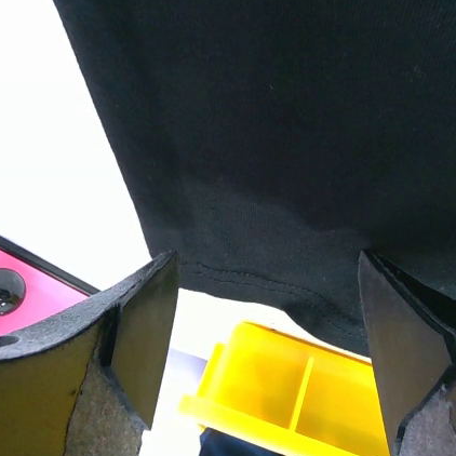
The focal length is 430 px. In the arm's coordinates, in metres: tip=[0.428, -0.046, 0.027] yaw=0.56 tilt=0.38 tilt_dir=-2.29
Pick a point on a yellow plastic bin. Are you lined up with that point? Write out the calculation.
Yellow plastic bin: at (298, 398)
Where the gripper would land: (275, 238)
Gap right in the image ≈ 0.024 m
Gap up in the image ≈ -0.116 m
Image right, in the arm's axes = (cos(yaw), sin(yaw)) = (cos(0.56), sin(0.56)) = (0.847, 0.531)
Image up, in the arm's axes = (-sin(yaw), cos(yaw)) = (-0.531, 0.847)
Move = gap right × image right + gap up × image up = 0.024 × (0.847, 0.531) + (-0.116) × (-0.531, 0.847) = (0.082, -0.086) m
Target = tip + move = (0.428, -0.046) + (0.082, -0.086) = (0.510, -0.132) m
Distance to move = √(0.082² + (-0.086)²) = 0.119 m
Lined up (within 0.02 m)? 0.119 ≥ 0.02, so no
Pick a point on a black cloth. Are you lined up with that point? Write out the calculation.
Black cloth: at (312, 105)
Where the gripper would land: (275, 238)
Gap right in the image ≈ 0.008 m
Gap up in the image ≈ 0.061 m
Image right, in the arm's axes = (cos(yaw), sin(yaw)) = (cos(0.56), sin(0.56)) = (0.847, 0.531)
Image up, in the arm's axes = (-sin(yaw), cos(yaw)) = (-0.531, 0.847)
Move = gap right × image right + gap up × image up = 0.008 × (0.847, 0.531) + 0.061 × (-0.531, 0.847) = (-0.026, 0.056) m
Target = tip + move = (0.428, -0.046) + (-0.026, 0.056) = (0.402, 0.010) m
Distance to move = √((-0.026)² + 0.056²) = 0.062 m
Lined up (within 0.02 m)? 0.062 ≥ 0.02, so no
